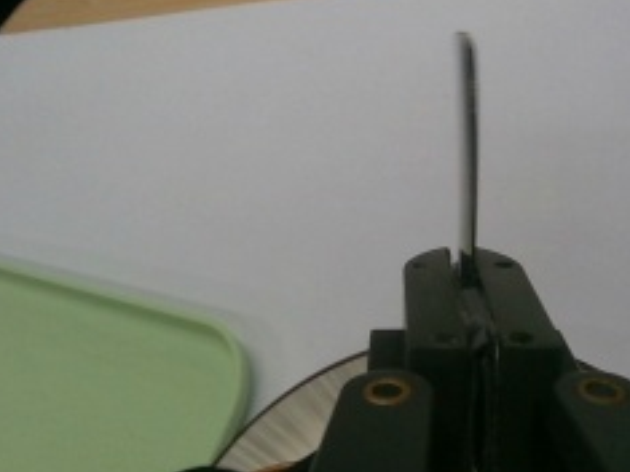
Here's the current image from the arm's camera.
Q: what depth is the spot at column 333, row 221 at
A rough figure will do.
A: 27 centimeters
Q: From where this photo was taken, how far away is the spot at column 443, row 347? A rough figure will do.
A: 8 centimeters
Q: Tell which is farther away: the spot at column 130, row 218 or the spot at column 9, row 451.
A: The spot at column 130, row 218
Q: depth from camera for the spot at column 382, row 422
A rough figure will do.
A: 6 centimeters
Q: Is the spot at column 81, row 403 set back farther from the camera than the spot at column 20, row 132? True or false?
A: False
